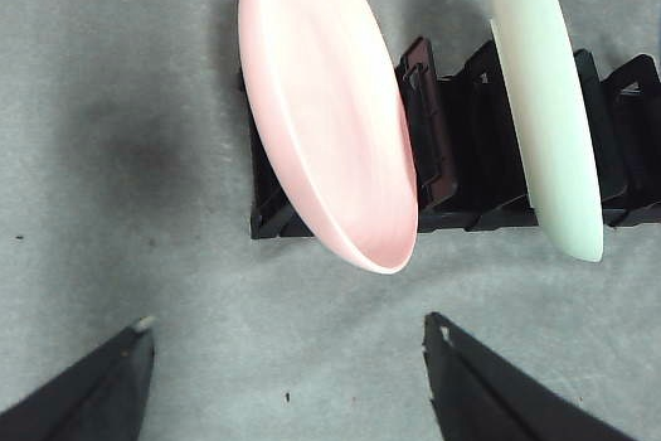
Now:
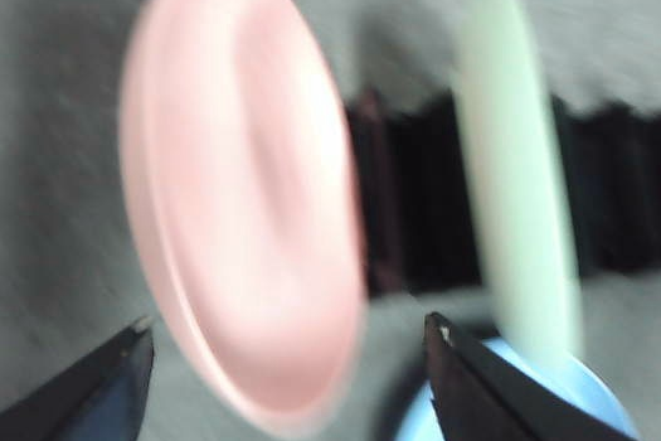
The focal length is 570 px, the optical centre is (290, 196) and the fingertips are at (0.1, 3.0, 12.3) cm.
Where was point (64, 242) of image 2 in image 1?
[174, 171]
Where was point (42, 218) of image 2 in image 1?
[156, 152]
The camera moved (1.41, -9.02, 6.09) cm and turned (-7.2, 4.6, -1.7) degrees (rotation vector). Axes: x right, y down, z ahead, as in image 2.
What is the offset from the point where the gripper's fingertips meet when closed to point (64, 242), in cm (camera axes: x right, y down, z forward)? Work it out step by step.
In image 1: (174, 171)
Lens distortion: small
With the camera's turn undone = (174, 171) rotated by (7.2, -4.6, 1.7) degrees = (125, 93)
Disparity in y = 93 − 242 = -149 px
Pixels from centre = 93 − 196 = -103 px
Depth = (focal length × move down − pixels from centre × move ahead) / disparity = (570 × (-9.02) − (-103) × 6.09) / (-149) = (-5141.4 − (-627.27)) / (-149) = -4514.13 / (-149) = 30.3 cm
Right of the camera = (x − centre x) × depth / focal length = (64 − 290) × 30.3 / 570 = -12.0 cm
Down from the camera = (y − centre y) × depth / focal length = (242 − 196) × 30.3 / 570 = 2.4 cm
Offset = (right, down, depth) − fingertips = (-12.0, 2.4, 30.3) − (0.1, 3.0, 12.3) = (-12.1, -0.6, 18.0) cm
Would the fingertips close on that exact spot? no
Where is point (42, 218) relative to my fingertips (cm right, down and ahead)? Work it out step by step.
In image 1: (156, 152)
Lens distortion: small
With the camera's turn undone = (156, 152) rotated by (7.2, -4.6, 1.7) degrees = (106, 72)
Disparity in y = 72 − 218 = -146 px
Pixels from centre = 72 − 196 = -124 px
Depth = (focal length × move down − pixels from centre × move ahead) / disparity = (570 × (-9.02) − (-124) × 6.09) / (-146) = (-5141.4 − (-755.16)) / (-146) = -4386.24 / (-146) = 30.0 cm
Right of the camera = (x − centre x) × depth / focal length = (42 − 290) × 30.0 / 570 = -13.1 cm
Down from the camera = (y − centre y) × depth / focal length = (218 − 196) × 30.0 / 570 = 1.2 cm
Offset = (right, down, depth) − fingertips = (-13.1, 1.2, 30.0) − (0.1, 3.0, 12.3) = (-13.2, -1.8, 17.7) cm
Would the fingertips close on that exact spot? no
